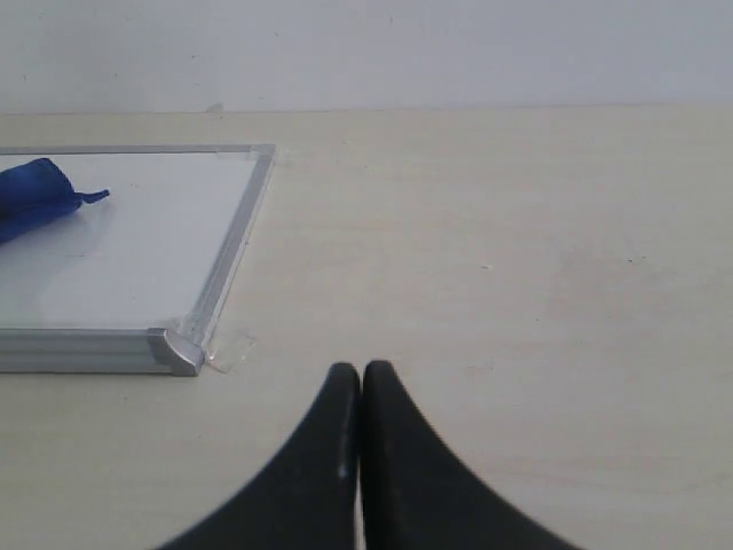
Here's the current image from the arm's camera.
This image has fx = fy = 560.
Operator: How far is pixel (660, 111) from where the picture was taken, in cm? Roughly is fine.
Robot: Approx. 60 centimeters.
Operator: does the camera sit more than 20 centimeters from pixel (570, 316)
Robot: Yes.
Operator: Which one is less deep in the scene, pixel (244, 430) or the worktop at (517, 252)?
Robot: Pixel (244, 430).
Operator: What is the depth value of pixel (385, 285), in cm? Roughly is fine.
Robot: Approx. 40 centimeters.
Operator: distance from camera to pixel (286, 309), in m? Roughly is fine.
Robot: Approx. 0.38 meters.
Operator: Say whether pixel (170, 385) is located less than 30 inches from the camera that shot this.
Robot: Yes.
